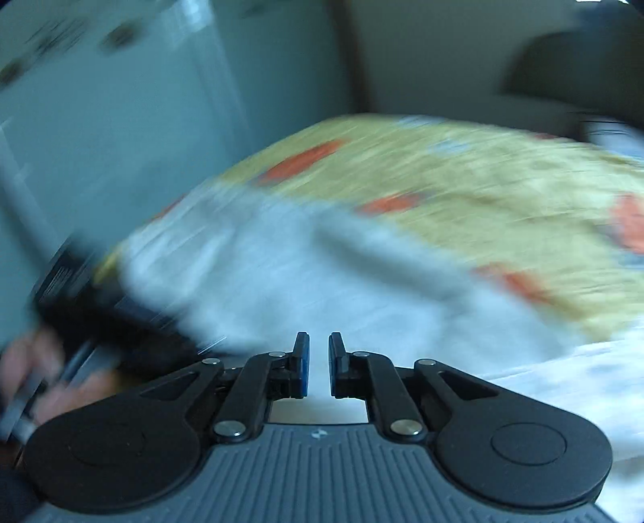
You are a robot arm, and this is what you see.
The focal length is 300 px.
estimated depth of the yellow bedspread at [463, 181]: 38.1 cm
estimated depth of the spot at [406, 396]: 6.8 cm
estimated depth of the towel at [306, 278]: 28.6 cm
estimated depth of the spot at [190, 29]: 66.0 cm
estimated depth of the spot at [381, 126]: 64.4 cm
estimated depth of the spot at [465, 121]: 111.7 cm
